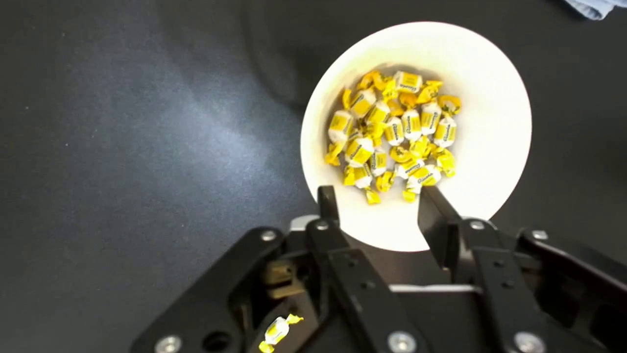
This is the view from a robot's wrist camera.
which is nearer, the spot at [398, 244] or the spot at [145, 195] the spot at [398, 244]
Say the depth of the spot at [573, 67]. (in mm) 322 millimeters
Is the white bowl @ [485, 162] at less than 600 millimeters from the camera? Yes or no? yes
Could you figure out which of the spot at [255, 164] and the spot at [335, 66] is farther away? the spot at [255, 164]
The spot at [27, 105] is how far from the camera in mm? 289 millimeters
